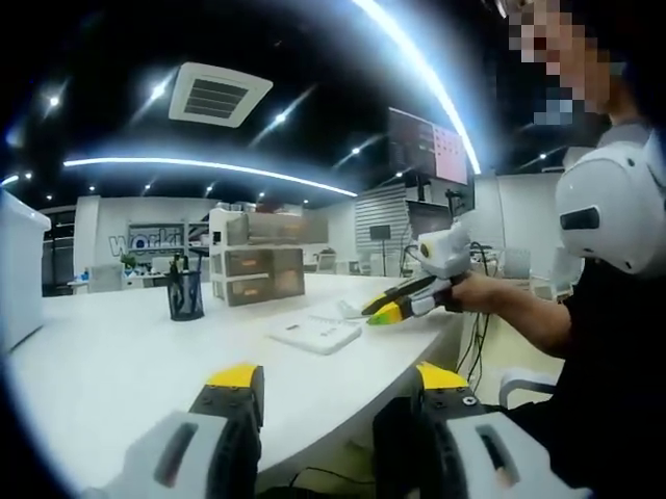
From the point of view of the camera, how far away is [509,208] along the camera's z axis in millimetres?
3420

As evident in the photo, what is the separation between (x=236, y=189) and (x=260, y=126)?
2.580 metres

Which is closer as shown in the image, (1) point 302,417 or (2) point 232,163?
(1) point 302,417

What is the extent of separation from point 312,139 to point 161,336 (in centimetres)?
360.1

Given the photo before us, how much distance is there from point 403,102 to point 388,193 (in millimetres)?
3016

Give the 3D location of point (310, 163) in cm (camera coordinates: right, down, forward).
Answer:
(-53.3, -195.6, 398.7)

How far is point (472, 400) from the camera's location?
0.187 ft

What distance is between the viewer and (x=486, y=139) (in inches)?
106.02

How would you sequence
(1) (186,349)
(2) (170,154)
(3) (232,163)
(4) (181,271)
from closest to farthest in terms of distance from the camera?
(1) (186,349) < (4) (181,271) < (2) (170,154) < (3) (232,163)

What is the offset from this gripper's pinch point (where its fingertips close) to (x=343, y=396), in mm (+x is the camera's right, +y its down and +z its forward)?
(8, 60, 34)

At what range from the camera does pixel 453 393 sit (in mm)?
65

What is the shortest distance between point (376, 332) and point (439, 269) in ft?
0.429

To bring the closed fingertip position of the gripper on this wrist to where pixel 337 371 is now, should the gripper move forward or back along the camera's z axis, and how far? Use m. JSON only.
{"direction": "forward", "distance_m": 0.077}

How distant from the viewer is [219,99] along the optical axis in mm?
1477

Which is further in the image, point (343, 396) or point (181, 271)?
point (181, 271)

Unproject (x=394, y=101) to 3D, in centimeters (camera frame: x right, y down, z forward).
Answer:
(73.9, -209.7, 220.7)

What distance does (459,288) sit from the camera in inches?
11.40

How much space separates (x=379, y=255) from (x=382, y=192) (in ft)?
5.198

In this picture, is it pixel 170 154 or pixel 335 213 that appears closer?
pixel 170 154

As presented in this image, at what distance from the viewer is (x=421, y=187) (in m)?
1.103

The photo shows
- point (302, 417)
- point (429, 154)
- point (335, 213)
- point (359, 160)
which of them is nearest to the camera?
point (302, 417)

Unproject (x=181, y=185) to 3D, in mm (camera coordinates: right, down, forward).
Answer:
(-3555, -1772, 3850)

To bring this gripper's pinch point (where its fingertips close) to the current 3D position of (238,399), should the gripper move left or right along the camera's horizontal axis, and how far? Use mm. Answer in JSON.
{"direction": "left", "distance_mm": 30}

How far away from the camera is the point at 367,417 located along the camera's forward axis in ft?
0.462

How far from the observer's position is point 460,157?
1.068 meters

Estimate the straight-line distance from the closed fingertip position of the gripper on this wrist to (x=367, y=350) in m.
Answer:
0.140

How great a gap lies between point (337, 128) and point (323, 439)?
3.526 meters
